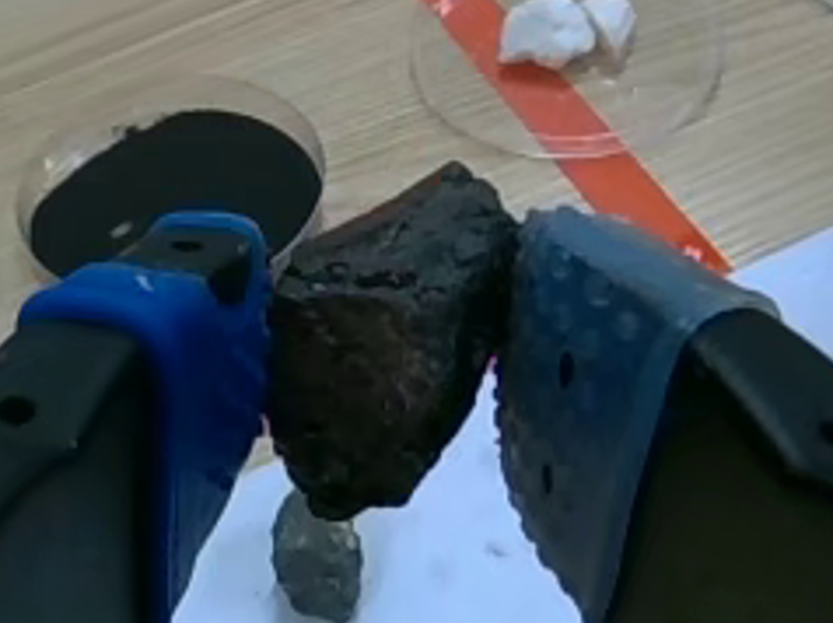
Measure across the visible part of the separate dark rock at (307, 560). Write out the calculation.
Real size: about 1.9 cm
Edge pixels: (274, 560), (362, 560)
Size in the image = 362 - 274 = 88 px
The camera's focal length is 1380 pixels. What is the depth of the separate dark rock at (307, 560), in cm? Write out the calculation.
Depth = focal length * real size / size in the image = 1380 * 1.9 / 88 = 29.8 cm
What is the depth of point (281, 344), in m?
0.14
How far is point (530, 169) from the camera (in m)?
0.39
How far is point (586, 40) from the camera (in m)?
0.41
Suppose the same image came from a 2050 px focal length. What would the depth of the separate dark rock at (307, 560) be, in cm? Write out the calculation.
Depth = focal length * real size / size in the image = 2050 * 1.9 / 88 = 44.3 cm
